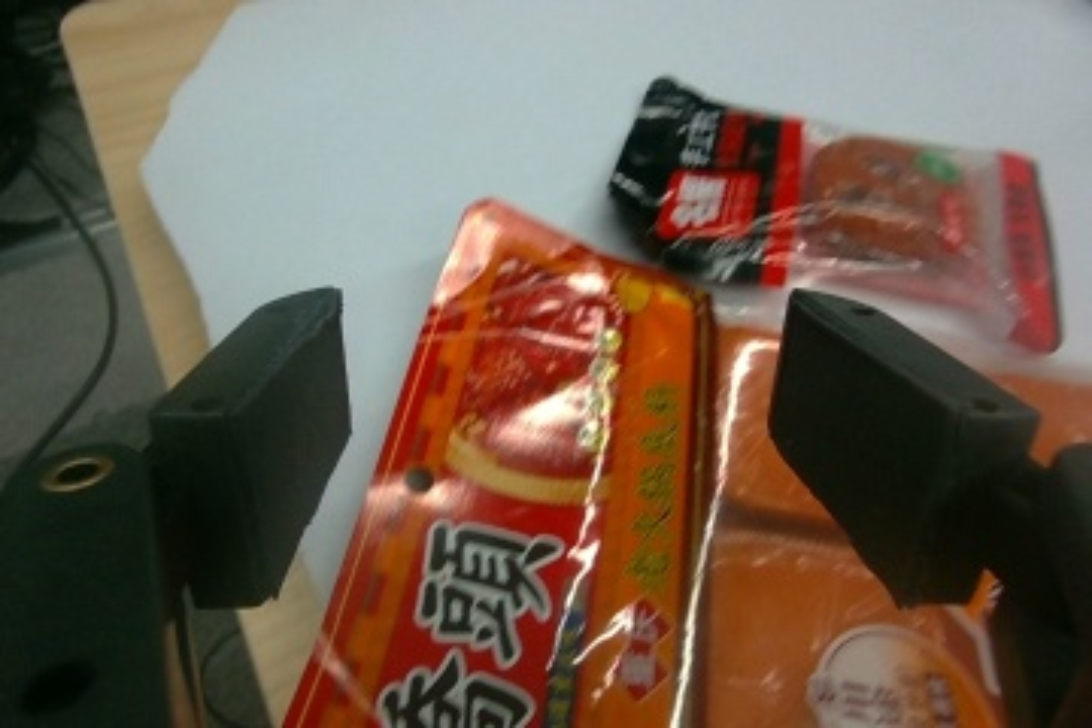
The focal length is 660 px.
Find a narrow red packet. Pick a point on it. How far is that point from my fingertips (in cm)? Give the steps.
Where the fingertips would meet: pixel (581, 401), depth ≈ 11.2 cm
Narrow red packet: pixel (505, 614), depth ≈ 15.5 cm
Forward = object depth - fingertip depth = 15.5 - 11.2 = 4.3 cm
Right of the fingertips ≈ -1.4 cm
Down from the fingertips ≈ 5.3 cm
Total distance = √(forward² + right² + down²) = √(4.3² + (-1.4)² + 5.3²) = 7.0 cm
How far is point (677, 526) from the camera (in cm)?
16.3
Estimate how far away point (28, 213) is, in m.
1.186
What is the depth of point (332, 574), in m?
0.169
